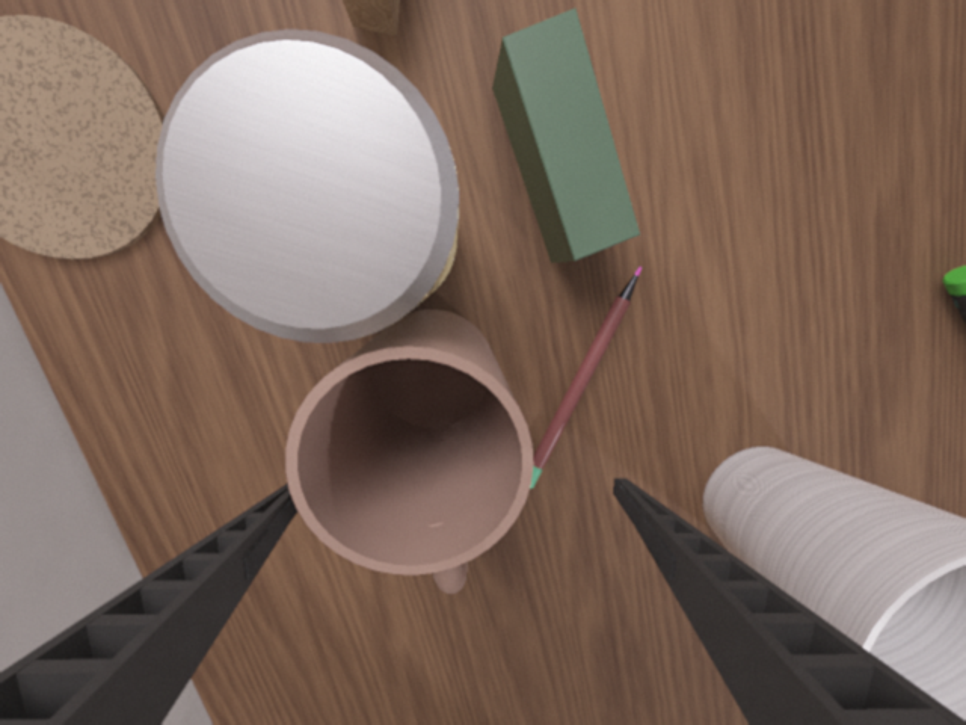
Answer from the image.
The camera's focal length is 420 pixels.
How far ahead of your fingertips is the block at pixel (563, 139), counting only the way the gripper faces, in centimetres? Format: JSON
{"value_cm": 5}
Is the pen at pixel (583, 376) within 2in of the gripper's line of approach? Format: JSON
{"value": false}
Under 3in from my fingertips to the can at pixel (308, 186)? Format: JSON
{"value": false}
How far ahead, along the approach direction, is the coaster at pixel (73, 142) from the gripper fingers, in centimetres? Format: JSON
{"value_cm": 8}
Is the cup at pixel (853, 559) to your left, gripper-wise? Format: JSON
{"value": false}
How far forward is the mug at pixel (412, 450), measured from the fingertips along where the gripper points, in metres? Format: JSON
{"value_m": 0.06}
